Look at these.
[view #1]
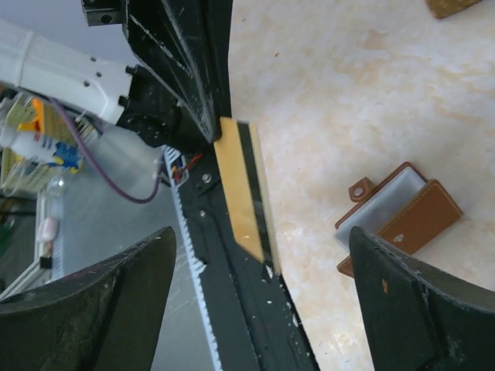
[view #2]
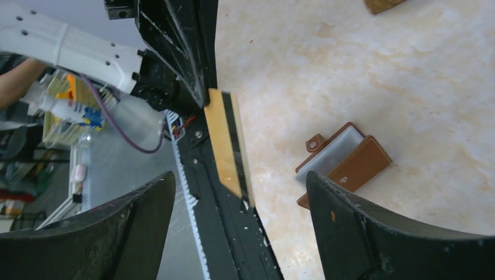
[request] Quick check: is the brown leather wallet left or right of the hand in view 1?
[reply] Right
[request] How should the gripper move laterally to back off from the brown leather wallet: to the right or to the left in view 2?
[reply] Left
